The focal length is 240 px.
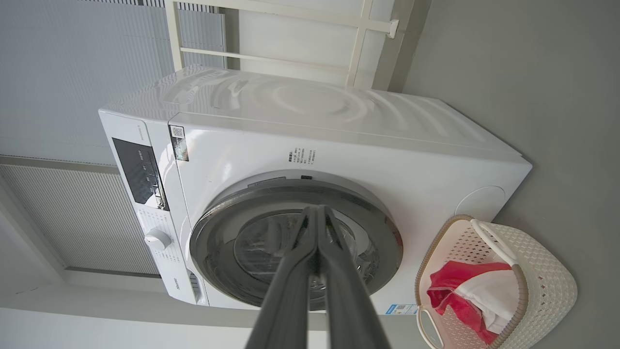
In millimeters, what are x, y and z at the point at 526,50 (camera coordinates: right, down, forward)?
(528, -347, 549)

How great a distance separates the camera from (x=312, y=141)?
430 mm

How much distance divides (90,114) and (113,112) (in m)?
1.288

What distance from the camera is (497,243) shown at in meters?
0.422

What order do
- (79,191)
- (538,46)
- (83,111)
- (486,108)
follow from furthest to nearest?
(79,191), (83,111), (486,108), (538,46)

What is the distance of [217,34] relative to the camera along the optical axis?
40.89 inches

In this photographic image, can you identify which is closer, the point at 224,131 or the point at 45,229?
the point at 224,131

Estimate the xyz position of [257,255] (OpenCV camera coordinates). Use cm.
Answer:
(-11.8, 14.3, 55.2)

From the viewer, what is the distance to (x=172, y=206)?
20.13 inches

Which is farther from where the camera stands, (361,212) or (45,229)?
(45,229)

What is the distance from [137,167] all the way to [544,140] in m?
0.847

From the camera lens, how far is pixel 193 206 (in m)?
0.506

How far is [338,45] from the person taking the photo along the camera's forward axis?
1.134 m

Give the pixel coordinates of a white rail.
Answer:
(297, 11)

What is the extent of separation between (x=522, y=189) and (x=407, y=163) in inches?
12.47

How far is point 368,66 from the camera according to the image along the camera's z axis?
45.45 inches

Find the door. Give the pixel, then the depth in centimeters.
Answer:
(265, 240), 52.0 centimeters

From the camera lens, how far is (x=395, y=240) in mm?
475

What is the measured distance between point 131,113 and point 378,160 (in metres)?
0.453
